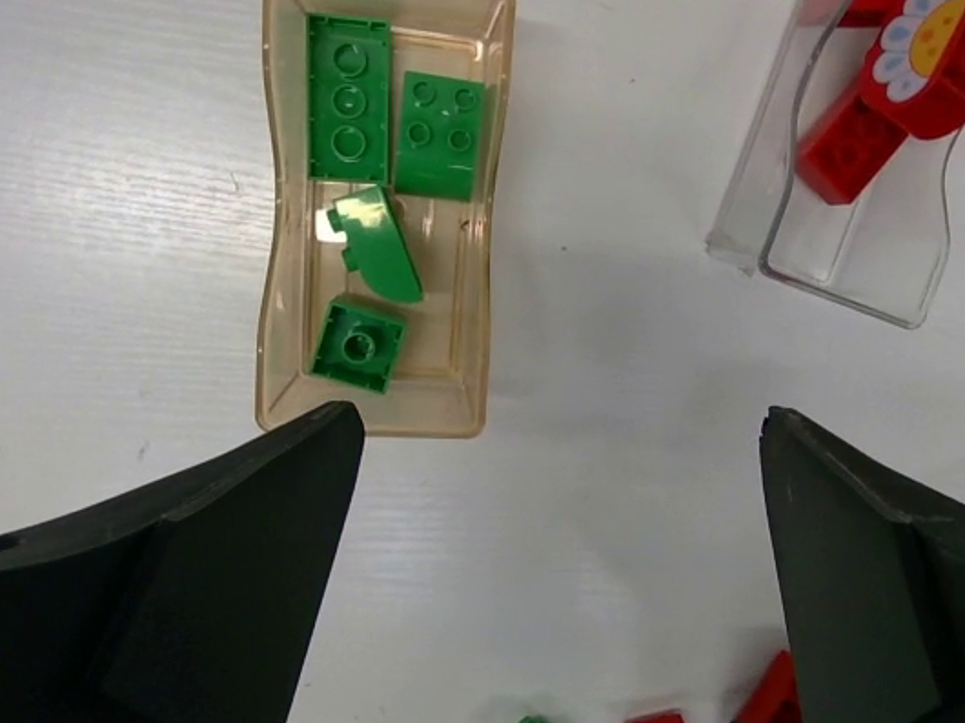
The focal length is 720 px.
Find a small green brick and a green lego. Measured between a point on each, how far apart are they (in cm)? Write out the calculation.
Small green brick: at (361, 345), depth ≈ 29.2 cm
Green lego: at (441, 119), depth ≈ 28.2 cm
Gap in the image plane ≈ 9.6 cm
Depth gap = 29.2 - 28.2 = 1.0 cm
Total distance = √(gap in the image plane² + depth gap²) = √(9.6² + 1.0²) = 9.7 cm
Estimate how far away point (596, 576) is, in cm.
35.7
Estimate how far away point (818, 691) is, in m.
0.107
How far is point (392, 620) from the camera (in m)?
0.340
